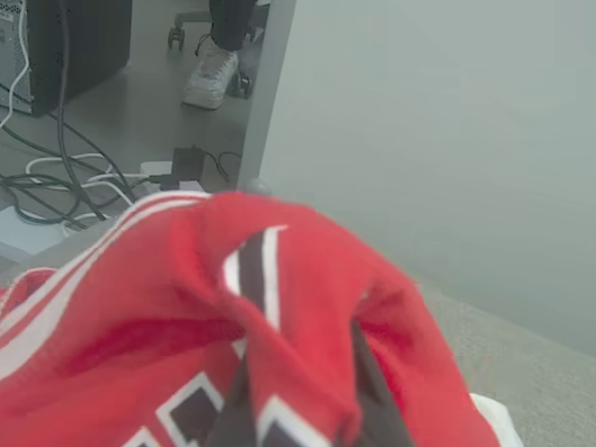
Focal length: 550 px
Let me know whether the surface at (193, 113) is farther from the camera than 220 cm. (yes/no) No.
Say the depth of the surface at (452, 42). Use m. 0.562 m.
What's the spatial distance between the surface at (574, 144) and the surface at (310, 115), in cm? 28.4 cm.
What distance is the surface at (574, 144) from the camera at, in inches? 21.5 in.
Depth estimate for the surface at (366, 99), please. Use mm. 621 mm.
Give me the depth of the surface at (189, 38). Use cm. 214.5 cm.
